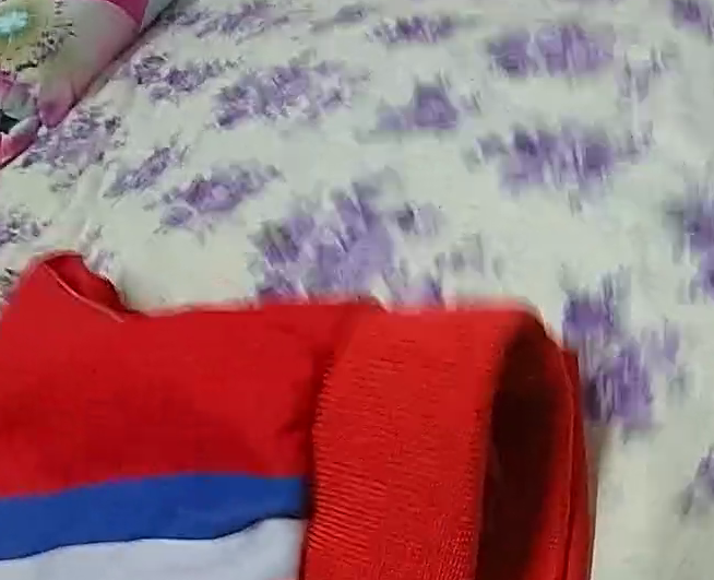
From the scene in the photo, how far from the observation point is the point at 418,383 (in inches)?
5.46

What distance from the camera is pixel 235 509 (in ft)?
0.45

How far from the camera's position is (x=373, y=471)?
0.428 feet

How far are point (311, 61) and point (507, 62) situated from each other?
12.7cm

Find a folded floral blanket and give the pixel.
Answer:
(19, 24)

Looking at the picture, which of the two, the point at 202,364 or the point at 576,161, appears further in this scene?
the point at 576,161

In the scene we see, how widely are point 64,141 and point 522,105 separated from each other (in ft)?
1.00

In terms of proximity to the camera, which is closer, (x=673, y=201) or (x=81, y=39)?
(x=673, y=201)

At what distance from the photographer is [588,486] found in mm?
154

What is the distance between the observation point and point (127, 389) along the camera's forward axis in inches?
6.58

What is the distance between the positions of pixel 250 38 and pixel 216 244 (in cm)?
23.4

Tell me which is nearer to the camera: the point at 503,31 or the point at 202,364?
the point at 202,364

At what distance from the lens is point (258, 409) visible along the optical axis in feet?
0.48

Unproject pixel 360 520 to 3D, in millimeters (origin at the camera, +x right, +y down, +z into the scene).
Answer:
(1, 45, 126)

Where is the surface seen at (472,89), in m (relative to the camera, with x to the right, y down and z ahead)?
(0.053, -0.097, 0.308)

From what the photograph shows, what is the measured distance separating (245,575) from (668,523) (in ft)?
0.32

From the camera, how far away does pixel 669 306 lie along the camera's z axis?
0.19m

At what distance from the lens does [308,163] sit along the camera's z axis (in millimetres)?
308
